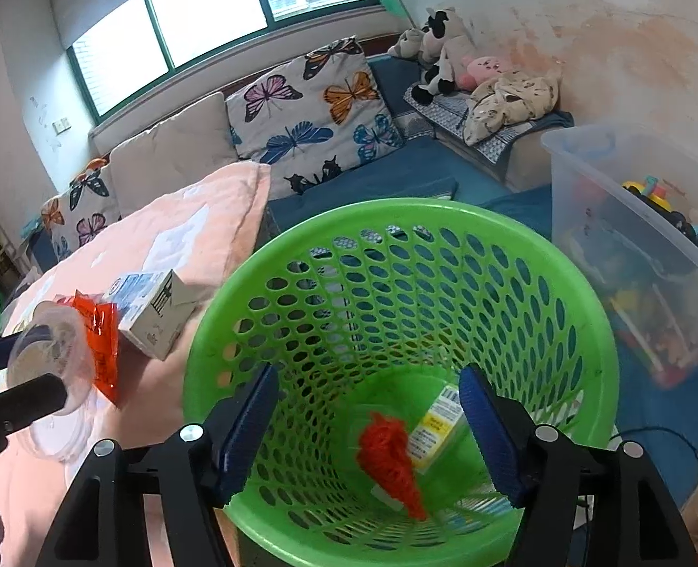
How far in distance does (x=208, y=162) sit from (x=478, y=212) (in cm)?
109.5

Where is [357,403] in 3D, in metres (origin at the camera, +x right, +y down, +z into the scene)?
(0.009, 0.150, 0.387)

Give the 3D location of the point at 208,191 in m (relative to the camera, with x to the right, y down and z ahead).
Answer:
(-0.224, -0.144, 0.467)

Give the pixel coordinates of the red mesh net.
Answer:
(392, 450)

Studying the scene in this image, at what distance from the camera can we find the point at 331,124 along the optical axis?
3.402ft

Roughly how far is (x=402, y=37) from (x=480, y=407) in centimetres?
136.0

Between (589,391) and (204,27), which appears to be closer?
(589,391)

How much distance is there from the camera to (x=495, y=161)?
70.9 centimetres

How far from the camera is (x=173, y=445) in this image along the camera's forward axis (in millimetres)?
67

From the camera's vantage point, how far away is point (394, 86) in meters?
1.102

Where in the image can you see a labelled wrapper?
(432,435)

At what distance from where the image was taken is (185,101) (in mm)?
1543

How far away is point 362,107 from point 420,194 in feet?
1.510

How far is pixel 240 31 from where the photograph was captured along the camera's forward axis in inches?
57.49

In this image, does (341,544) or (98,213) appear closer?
(341,544)

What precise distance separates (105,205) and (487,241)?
4.741 ft

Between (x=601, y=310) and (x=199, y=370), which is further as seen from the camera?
(x=199, y=370)

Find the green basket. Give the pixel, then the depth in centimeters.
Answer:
(592, 314), 15.4 centimeters

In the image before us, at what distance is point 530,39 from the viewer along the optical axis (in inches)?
24.35

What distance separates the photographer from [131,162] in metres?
1.019
